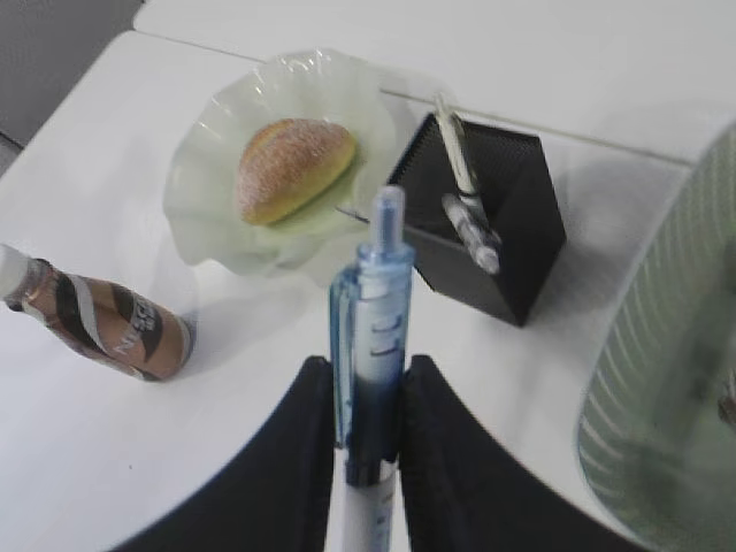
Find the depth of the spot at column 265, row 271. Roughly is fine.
Roughly 19 inches.
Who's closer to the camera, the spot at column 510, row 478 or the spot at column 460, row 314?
The spot at column 510, row 478.
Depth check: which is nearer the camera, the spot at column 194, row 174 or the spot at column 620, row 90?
The spot at column 620, row 90.
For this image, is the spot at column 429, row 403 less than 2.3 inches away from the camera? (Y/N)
N.
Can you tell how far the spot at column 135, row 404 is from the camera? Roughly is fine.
Roughly 19 inches.
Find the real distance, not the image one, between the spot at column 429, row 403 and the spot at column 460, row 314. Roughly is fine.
Roughly 12 inches.
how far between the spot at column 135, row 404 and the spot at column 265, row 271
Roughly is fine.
Roughly 6 inches.
